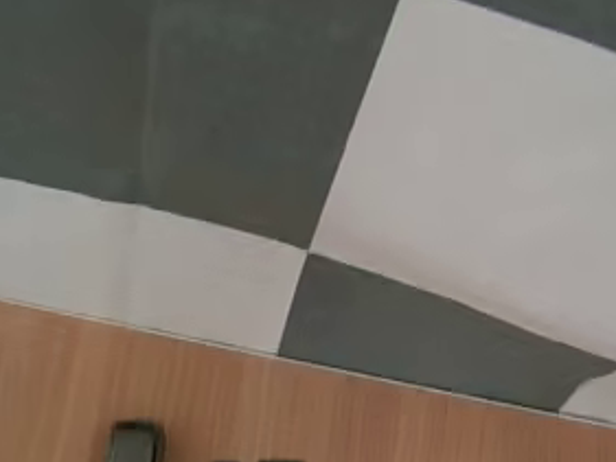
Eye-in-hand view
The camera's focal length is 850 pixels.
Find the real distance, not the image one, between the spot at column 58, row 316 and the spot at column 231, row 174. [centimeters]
About 14.0 centimeters.
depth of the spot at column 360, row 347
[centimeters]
About 43.1 centimeters.
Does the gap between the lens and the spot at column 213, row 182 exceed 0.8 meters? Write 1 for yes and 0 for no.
0
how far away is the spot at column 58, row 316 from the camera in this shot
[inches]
About 16.9 inches.
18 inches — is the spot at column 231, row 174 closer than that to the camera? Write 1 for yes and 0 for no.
1
